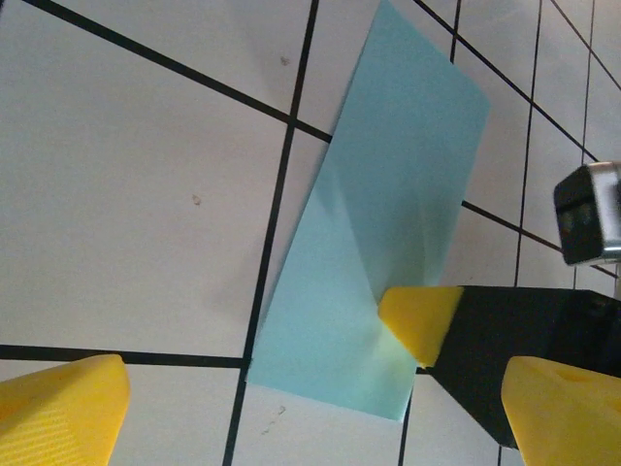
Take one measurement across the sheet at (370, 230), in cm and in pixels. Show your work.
True size: about 19.9 cm
Endpoints: (323, 401), (424, 37)
Size in the image = sqrt((424 - 323)^2 + (401 - 37)^2) = 378 px
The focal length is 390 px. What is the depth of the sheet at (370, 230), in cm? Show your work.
Distance from the camera = focal length * true size / size in the image = 390 * 19.9 / 378 = 20.5 cm
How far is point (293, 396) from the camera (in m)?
0.160
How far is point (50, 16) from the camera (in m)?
0.113
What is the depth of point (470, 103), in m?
0.240
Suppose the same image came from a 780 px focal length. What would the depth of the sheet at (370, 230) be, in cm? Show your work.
Distance from the camera = focal length * true size / size in the image = 780 * 19.9 / 378 = 41.1 cm
